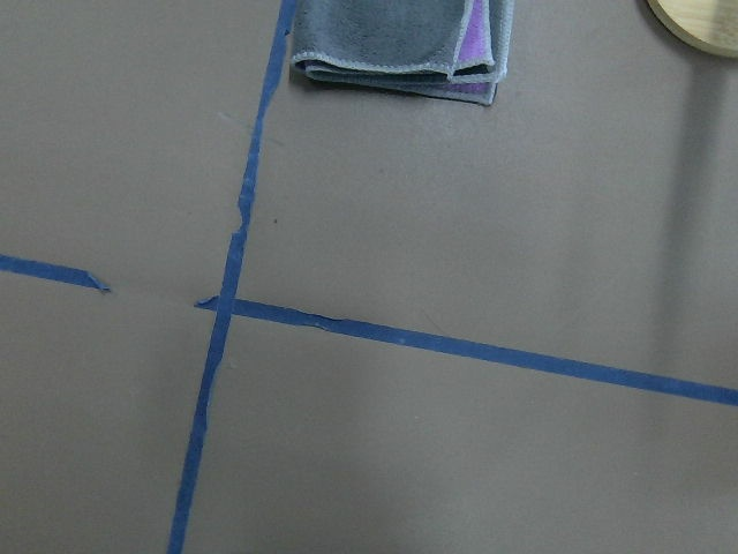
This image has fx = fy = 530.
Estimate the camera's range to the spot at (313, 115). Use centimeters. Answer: Approximately 34.1 cm
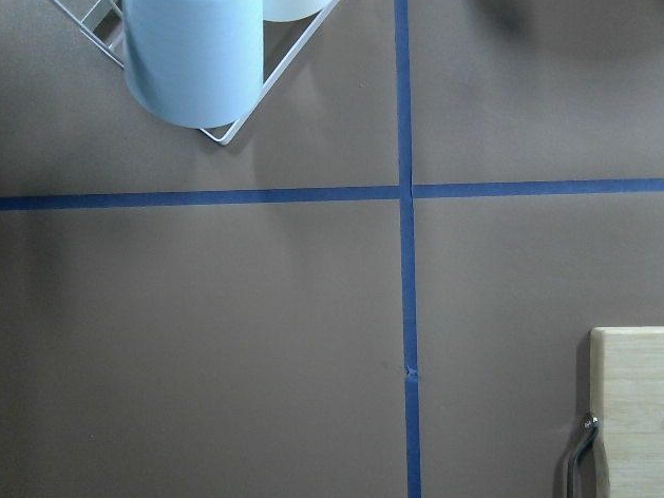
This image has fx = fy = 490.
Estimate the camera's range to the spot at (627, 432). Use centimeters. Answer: Approximately 34.5 cm
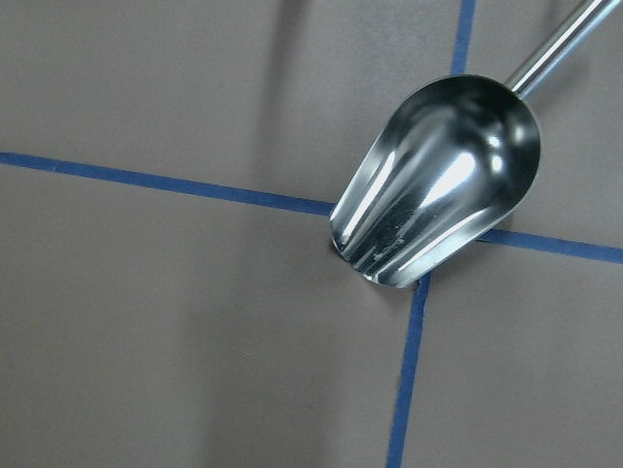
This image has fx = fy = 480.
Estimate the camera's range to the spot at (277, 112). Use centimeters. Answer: Approximately 35.4 cm
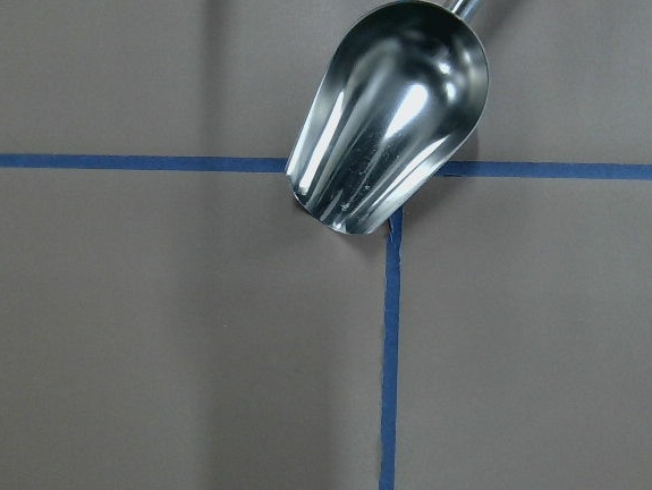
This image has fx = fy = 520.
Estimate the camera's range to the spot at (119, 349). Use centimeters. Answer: Approximately 36.9 cm
